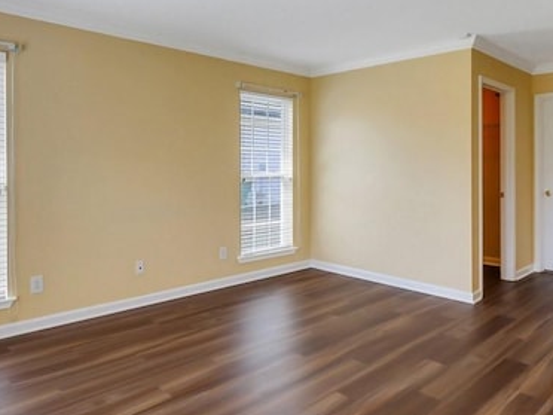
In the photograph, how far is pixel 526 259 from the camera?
5161 mm

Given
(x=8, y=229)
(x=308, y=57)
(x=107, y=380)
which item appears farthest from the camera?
(x=308, y=57)

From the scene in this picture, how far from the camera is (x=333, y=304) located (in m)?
4.26

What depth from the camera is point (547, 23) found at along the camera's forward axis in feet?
11.5

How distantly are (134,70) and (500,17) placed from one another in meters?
3.15

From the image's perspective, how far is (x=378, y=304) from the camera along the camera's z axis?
4235 millimetres

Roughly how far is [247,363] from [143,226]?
5.80ft

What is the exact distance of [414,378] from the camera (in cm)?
279

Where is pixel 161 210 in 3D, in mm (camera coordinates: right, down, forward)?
(-1071, 13, 4314)

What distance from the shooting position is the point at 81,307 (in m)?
3.91

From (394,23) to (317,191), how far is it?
2.47m

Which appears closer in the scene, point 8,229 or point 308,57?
point 8,229

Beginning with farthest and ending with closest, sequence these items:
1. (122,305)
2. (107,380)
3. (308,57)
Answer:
1. (308,57)
2. (122,305)
3. (107,380)

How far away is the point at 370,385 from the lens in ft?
8.91

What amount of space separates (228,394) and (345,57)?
3.65 meters

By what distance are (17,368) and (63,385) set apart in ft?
1.54

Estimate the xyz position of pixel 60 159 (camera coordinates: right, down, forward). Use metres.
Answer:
(-1.72, -0.39, 3.68)

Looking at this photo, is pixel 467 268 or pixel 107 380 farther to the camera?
pixel 467 268

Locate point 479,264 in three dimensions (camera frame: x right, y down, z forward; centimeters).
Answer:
(198, 54, 430)

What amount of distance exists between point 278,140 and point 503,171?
261 cm

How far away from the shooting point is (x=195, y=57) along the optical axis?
443 centimetres

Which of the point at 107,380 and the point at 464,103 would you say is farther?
the point at 464,103

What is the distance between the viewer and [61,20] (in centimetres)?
359
